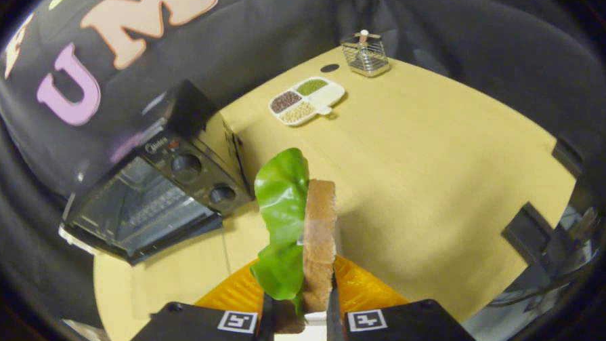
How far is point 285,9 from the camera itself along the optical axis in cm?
49.6

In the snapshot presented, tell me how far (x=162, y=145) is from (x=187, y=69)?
0.50m

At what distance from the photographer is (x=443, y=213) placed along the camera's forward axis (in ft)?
0.68

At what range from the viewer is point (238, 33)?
51.4 cm

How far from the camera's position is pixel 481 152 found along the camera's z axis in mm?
233

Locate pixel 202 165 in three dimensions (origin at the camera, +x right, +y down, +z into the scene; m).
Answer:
(-0.120, -0.006, 0.247)

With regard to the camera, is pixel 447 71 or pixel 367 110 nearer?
pixel 367 110

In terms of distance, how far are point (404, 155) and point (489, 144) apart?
0.14 m

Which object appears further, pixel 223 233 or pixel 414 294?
pixel 223 233

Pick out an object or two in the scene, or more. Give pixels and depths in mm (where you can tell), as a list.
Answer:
- wooden table (440, 185): 234 mm
- orange plate (362, 290): 89 mm
- lettuce leaf (281, 219)
- bread slice (319, 239)

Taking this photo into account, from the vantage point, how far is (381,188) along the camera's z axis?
271 millimetres

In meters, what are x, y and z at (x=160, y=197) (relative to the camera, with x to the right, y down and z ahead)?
(-0.282, 0.063, 0.370)

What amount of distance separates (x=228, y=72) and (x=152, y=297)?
0.70 m

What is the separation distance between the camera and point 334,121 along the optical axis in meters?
0.40

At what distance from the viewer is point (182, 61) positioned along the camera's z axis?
50.9cm

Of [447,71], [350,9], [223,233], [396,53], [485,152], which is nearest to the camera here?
[485,152]

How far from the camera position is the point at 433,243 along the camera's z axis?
190 millimetres

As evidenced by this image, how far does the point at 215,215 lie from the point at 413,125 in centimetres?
35.3
